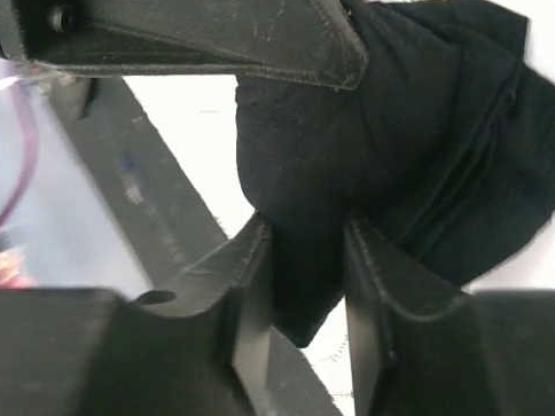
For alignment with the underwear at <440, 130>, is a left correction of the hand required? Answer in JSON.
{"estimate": false}
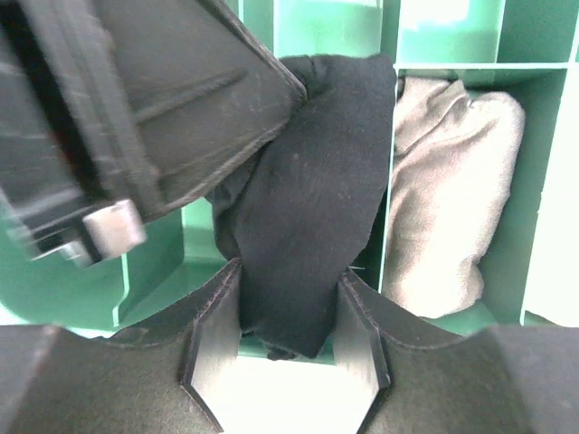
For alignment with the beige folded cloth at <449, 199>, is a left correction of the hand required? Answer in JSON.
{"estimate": false}
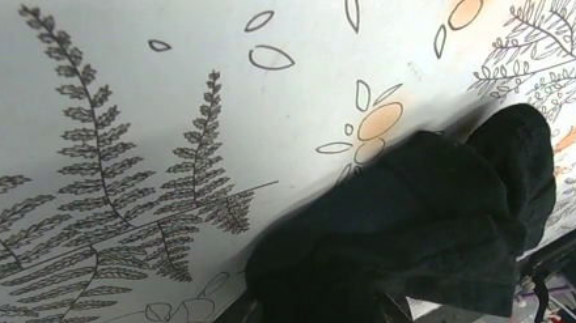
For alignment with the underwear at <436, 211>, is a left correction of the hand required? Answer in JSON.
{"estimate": false}
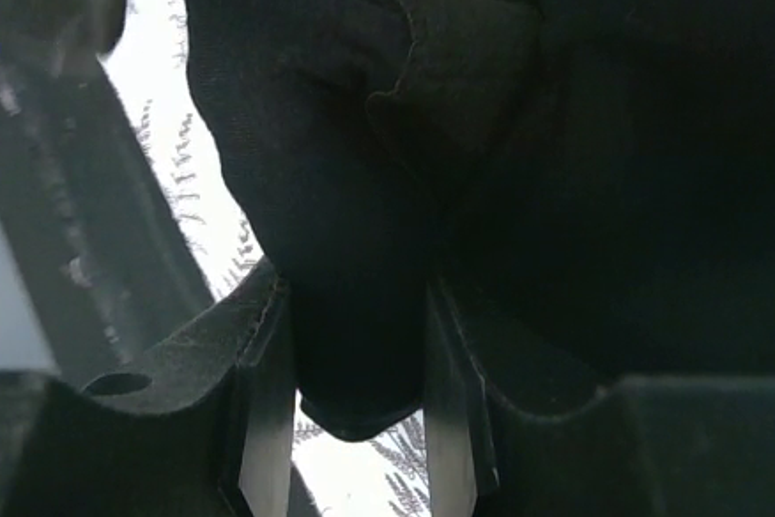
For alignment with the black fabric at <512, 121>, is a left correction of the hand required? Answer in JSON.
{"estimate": false}
